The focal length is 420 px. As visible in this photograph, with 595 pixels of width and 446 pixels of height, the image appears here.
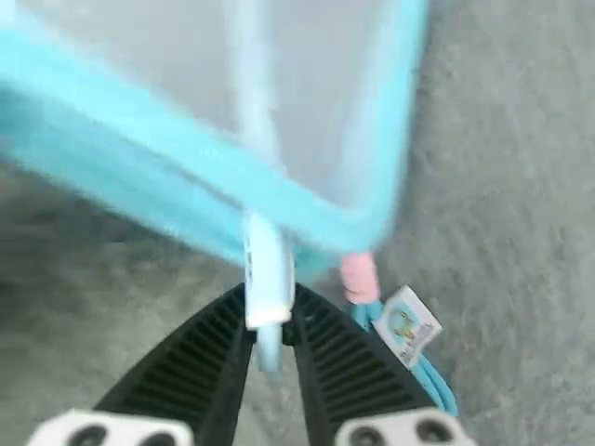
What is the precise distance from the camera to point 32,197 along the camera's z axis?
17.8cm

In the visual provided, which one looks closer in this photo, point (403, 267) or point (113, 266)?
point (113, 266)

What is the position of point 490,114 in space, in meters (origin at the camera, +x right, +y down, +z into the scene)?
(0.099, -0.058, 0.226)

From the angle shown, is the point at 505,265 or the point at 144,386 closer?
the point at 144,386

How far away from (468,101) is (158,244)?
0.173 m

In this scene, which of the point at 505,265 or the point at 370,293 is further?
the point at 505,265

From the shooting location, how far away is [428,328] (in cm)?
21.8

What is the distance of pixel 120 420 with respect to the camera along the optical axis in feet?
0.235

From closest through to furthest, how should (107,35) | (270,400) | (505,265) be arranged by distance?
(107,35)
(270,400)
(505,265)

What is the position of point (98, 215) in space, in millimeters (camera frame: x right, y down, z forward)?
(-91, -4, 184)

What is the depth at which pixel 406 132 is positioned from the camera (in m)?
0.215

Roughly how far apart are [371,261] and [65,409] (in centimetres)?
15.1

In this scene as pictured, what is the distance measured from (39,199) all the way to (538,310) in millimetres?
254

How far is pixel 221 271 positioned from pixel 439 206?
116mm

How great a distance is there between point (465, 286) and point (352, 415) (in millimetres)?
160

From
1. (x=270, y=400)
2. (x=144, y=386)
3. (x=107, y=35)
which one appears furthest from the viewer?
(x=270, y=400)

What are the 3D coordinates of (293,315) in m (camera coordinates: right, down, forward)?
(-0.004, 0.026, 0.118)

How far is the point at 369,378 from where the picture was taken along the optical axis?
3.53 inches

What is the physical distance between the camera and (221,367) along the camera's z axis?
0.308 ft

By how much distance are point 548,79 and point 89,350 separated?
27.1 cm

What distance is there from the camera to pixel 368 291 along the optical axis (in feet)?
0.662

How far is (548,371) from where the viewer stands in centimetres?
23.4

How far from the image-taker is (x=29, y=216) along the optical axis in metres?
0.178
